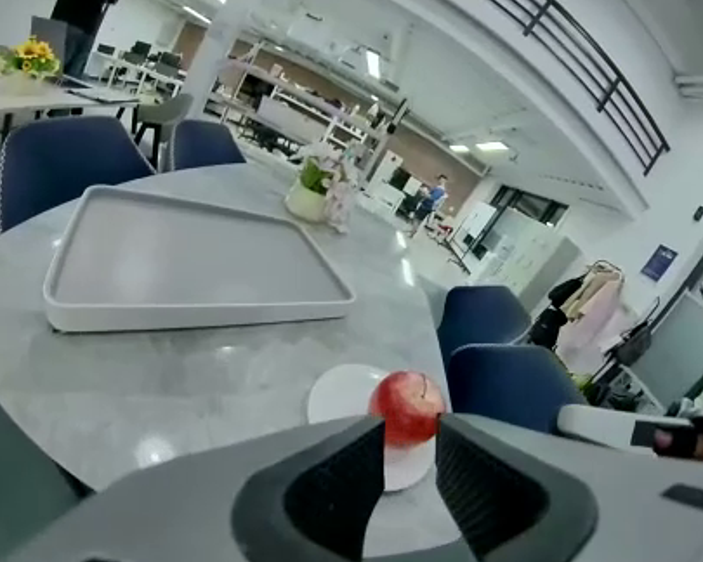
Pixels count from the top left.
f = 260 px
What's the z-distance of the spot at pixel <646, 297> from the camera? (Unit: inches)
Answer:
Roughly 67.0 in
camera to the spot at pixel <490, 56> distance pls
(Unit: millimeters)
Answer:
Roughly 1827 mm
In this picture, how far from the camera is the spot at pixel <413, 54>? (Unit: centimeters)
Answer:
Roughly 313.2 cm
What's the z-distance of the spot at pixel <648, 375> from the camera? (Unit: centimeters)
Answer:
Roughly 164.6 cm
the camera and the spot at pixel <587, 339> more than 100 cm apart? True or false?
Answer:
True
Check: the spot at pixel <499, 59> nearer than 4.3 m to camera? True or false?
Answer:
True
